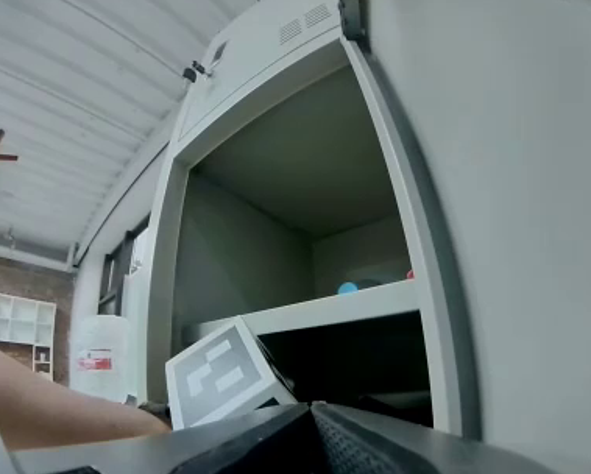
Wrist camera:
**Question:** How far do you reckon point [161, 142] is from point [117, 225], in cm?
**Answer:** 144

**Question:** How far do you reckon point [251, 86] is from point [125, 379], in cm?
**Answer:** 134

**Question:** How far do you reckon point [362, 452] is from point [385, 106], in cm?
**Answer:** 17

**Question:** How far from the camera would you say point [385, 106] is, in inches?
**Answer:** 5

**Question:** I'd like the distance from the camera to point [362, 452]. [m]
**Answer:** 0.05

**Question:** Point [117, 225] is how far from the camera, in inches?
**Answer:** 100

